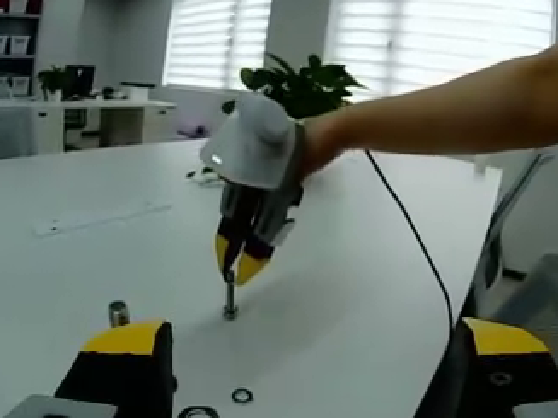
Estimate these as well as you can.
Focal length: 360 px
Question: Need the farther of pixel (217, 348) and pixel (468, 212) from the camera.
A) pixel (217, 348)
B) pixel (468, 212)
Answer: B

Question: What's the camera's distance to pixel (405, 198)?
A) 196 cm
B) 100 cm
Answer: B

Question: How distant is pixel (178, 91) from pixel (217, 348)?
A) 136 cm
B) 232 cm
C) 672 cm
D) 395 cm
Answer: D

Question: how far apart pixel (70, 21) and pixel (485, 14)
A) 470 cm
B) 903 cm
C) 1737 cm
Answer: A

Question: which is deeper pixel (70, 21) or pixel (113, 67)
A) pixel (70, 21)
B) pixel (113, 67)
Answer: B

